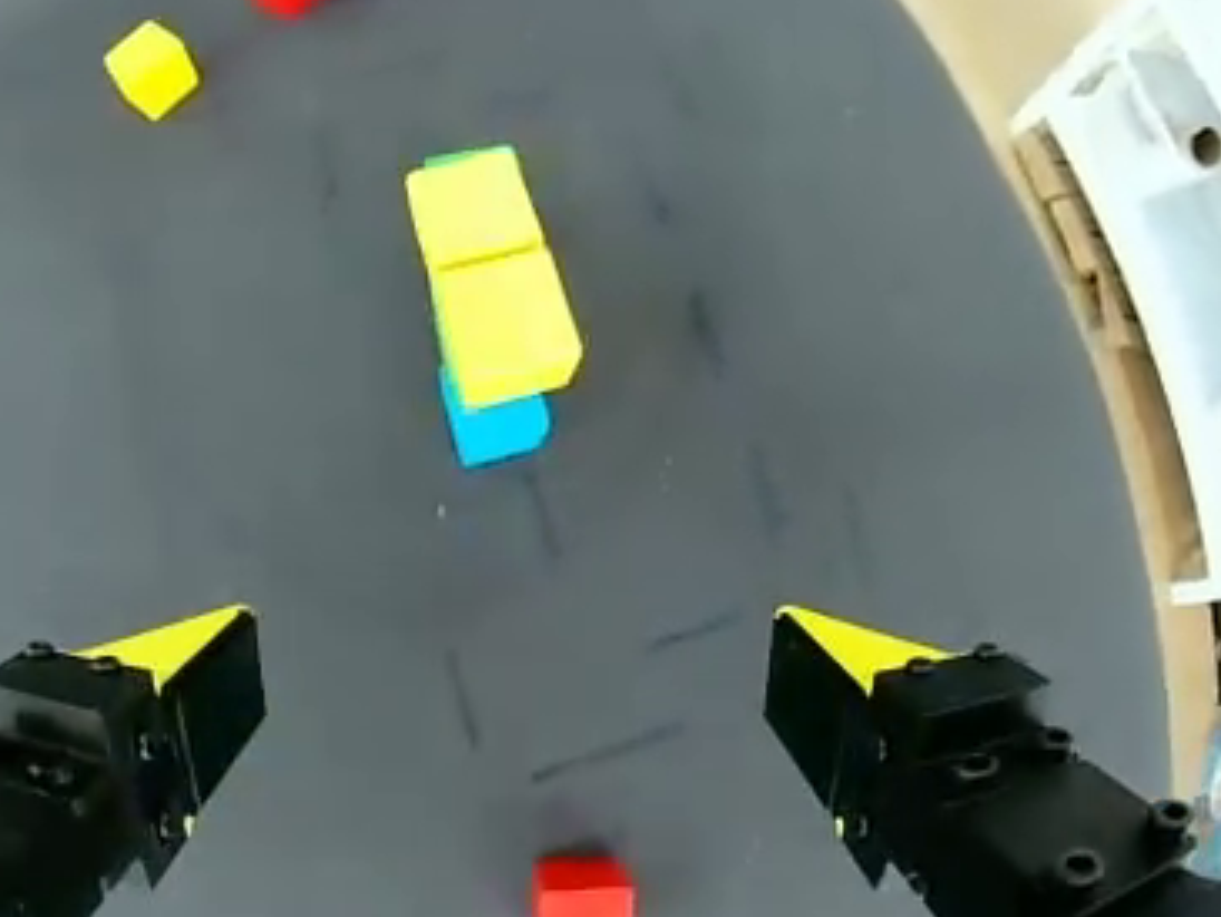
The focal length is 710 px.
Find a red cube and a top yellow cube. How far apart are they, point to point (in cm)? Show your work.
Red cube: pixel (580, 895), depth ≈ 18.2 cm
Top yellow cube: pixel (470, 202), depth ≈ 18.5 cm
Difference in the image plane ≈ 21.6 cm
Depth difference = 18.5 - 18.2 = 0.3 cm
Distance = √(difference in the image plane² + depth difference²) = √(21.6² + 0.3²) = 21.6 cm
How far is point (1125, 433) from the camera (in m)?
1.097
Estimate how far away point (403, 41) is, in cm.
30.9
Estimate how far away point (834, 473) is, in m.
0.264
